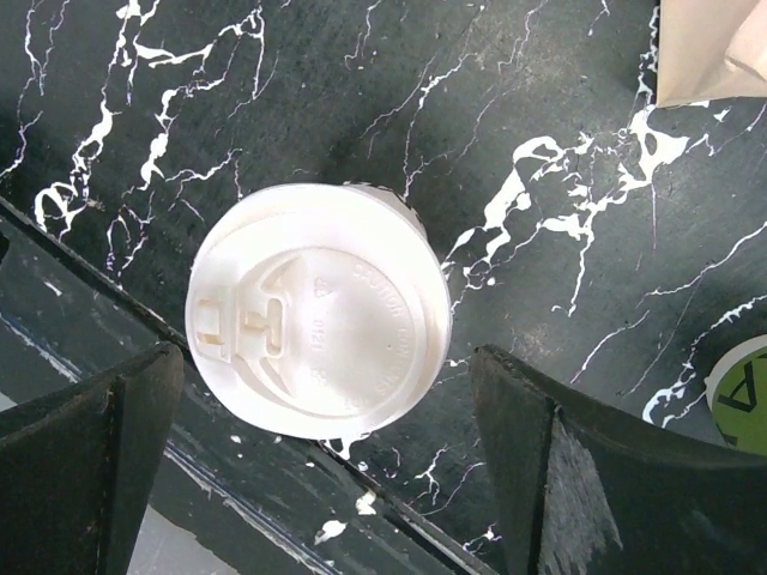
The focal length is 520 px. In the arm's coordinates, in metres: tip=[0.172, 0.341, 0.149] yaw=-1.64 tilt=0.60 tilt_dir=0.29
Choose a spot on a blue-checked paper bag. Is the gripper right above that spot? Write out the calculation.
Blue-checked paper bag: at (766, 48)
Where the gripper would land: (334, 334)
Offset right in the image ~ 0.116 m
Offset up in the image ~ 0.083 m
Image right, in the arm's axes = (cos(yaw), sin(yaw)) = (cos(-1.64), sin(-1.64)) = (-0.069, -0.998)
Image up, in the arm's axes = (-sin(yaw), cos(yaw)) = (0.998, -0.069)
Move = offset right * image right + offset up * image up = 0.116 * (-0.069, -0.998) + 0.083 * (0.998, -0.069) = (0.075, -0.121) m
Target = tip + move = (0.172, 0.341) + (0.075, -0.121) = (0.247, 0.220) m
Distance to move = sqrt(0.075**2 + (-0.121)**2) = 0.142 m
Lined up (within 0.02 m)? 0.142 >= 0.02, so no
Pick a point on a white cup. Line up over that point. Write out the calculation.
White cup: at (318, 302)
Where the gripper would land: (334, 334)
Offset right in the image ~ -0.006 m
Offset up in the image ~ 0.011 m
Image right, in the arm's axes = (cos(yaw), sin(yaw)) = (cos(-1.64), sin(-1.64)) = (-0.069, -0.998)
Image up, in the arm's axes = (-sin(yaw), cos(yaw)) = (0.998, -0.069)
Move = offset right * image right + offset up * image up = -0.006 * (-0.069, -0.998) + 0.011 * (0.998, -0.069) = (0.011, 0.005) m
Target = tip + move = (0.172, 0.341) + (0.011, 0.005) = (0.183, 0.346) m
Distance to move = sqrt(0.011**2 + 0.005**2) = 0.012 m
Lined up before moving (within 0.02 m)? 0.012 < 0.02, so yes
